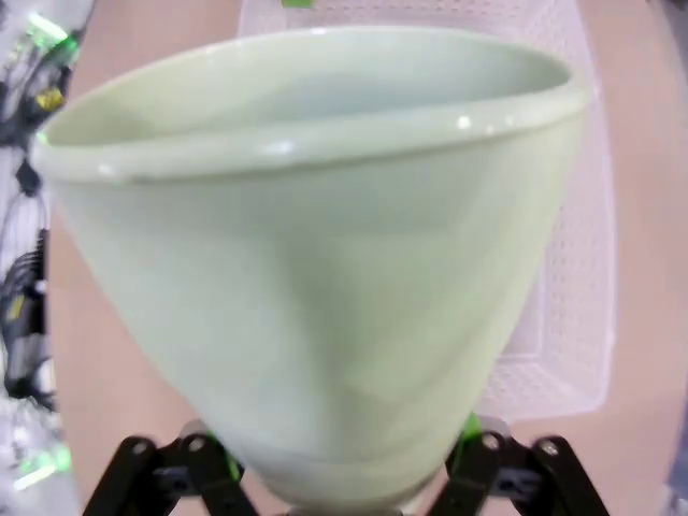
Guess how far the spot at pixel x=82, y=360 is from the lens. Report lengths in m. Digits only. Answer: 0.285
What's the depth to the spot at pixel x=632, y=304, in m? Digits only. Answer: 0.248
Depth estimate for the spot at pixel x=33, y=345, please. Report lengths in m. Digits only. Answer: 0.447
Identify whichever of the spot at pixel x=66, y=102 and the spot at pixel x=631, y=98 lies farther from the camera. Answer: spot at pixel x=66, y=102
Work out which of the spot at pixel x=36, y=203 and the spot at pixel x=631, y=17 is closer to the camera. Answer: spot at pixel x=631, y=17
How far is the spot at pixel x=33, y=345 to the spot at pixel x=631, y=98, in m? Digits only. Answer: 0.785
